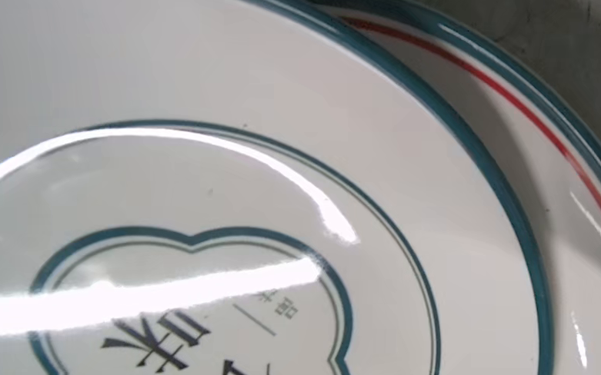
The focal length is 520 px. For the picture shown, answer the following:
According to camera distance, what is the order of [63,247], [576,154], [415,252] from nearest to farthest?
[576,154], [415,252], [63,247]

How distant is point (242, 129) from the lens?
12.7cm

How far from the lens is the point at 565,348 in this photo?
0.117 m

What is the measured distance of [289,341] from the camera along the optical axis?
0.482 ft

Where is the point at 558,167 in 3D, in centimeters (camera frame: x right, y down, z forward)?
(5.7, -0.4, 10.7)

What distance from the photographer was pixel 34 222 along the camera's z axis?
151 mm

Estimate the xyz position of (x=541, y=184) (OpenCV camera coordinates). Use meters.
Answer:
(0.055, -0.001, 0.111)

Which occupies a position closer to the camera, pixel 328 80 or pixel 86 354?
pixel 328 80

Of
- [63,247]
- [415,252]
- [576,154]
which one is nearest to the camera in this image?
[576,154]

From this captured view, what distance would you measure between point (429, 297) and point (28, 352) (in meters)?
0.104

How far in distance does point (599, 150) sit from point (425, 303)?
56 millimetres

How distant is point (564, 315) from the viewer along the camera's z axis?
0.116m

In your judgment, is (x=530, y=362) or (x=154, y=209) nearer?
(x=530, y=362)

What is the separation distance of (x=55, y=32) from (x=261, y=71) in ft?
0.128

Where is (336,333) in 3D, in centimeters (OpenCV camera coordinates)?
(1.0, 3.6, 14.2)

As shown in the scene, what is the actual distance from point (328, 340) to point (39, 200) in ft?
0.239

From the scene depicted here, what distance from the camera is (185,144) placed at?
13.4cm

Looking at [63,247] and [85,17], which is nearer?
[85,17]

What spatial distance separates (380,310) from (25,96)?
0.087 meters

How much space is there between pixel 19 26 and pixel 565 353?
0.443 feet

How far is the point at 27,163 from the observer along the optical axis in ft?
0.473

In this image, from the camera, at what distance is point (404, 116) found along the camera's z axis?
4.35 inches

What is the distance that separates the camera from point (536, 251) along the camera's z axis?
11.1 centimetres
